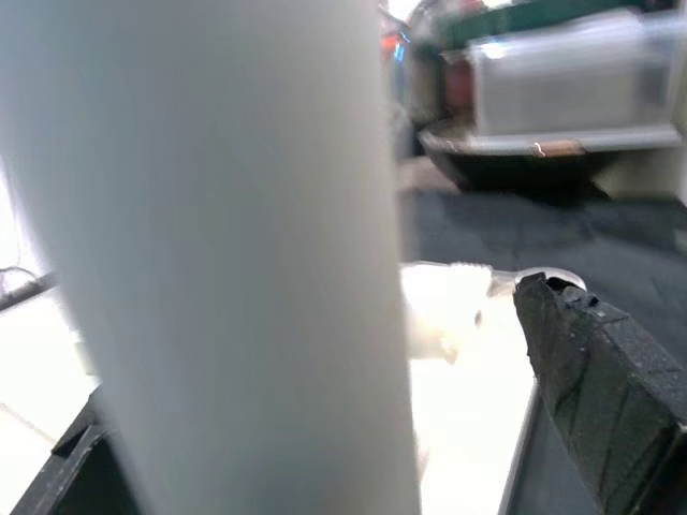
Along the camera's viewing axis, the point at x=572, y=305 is 0.077 meters out.
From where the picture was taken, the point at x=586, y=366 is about 0.071 meters away.
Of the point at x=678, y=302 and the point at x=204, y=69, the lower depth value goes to the point at x=204, y=69.
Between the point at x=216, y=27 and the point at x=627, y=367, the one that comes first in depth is the point at x=216, y=27.
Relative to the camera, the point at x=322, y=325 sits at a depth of 0.054 meters.
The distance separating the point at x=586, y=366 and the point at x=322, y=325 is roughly 0.047 meters.
